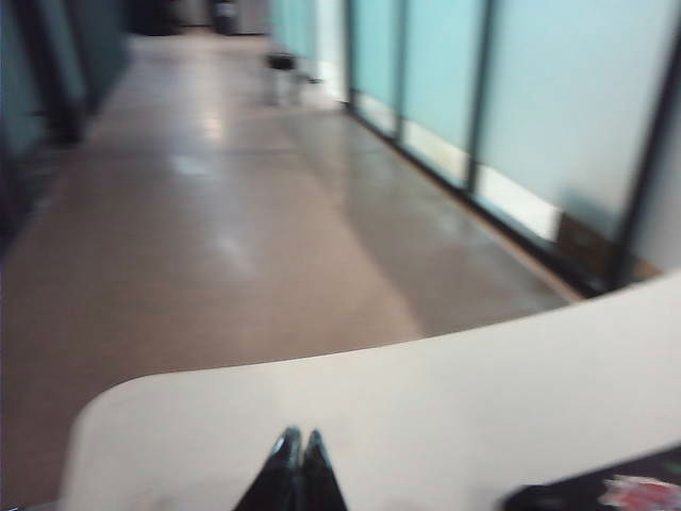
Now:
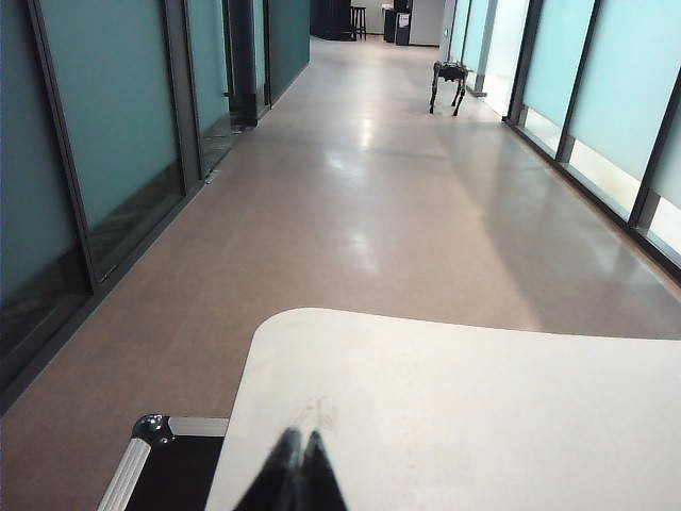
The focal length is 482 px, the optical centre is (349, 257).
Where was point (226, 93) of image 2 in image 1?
[37, 112]
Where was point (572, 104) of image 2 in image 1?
[401, 87]
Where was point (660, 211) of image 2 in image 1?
[485, 175]
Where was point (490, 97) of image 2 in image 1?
[325, 84]
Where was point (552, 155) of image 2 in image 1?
[390, 136]
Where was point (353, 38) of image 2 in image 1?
[176, 32]
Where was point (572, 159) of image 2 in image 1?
[408, 138]
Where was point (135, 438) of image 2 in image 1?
out of view
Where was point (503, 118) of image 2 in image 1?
[341, 104]
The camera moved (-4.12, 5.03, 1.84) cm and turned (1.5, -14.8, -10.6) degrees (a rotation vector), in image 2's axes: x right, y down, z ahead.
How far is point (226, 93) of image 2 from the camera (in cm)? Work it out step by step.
Match in image 1: (37, 112)
Lens distortion: small
With the camera's turn undone = (37, 112) rotated by (-1.5, 14.8, 10.6) degrees = (218, 103)
Shift in y = 103 - 93 = 10 px
Pixels from centre = 103 - 257 = -154 px
Depth = (focal length × move down - pixels from centre × move ahead) / shift = (482 × 5.03 - (-154) × 1.84) / 10 = (2424.46 - (-283.36)) / 10 = 2707.82 / 10 = 270.8 cm
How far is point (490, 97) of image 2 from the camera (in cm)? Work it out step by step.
Match in image 1: (325, 84)
Lens distortion: small
With the camera's turn undone = (325, 84) rotated by (-1.5, 14.8, 10.6) degrees = (482, 103)
Shift in x = 482 - 490 = -8 px, too small to triangulate
Depth by eye ≈ 436.1 cm
